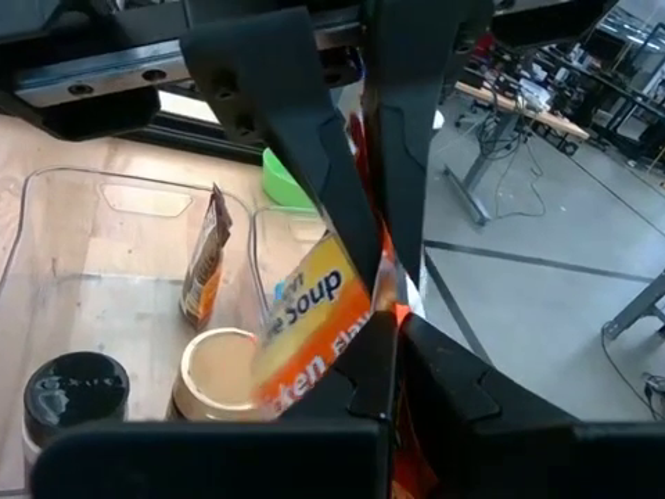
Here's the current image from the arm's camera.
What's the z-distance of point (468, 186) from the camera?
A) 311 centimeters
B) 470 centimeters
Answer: A) 311 centimeters
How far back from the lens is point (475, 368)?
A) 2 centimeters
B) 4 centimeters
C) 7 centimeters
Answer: C) 7 centimeters
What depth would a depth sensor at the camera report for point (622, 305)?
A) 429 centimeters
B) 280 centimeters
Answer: B) 280 centimeters
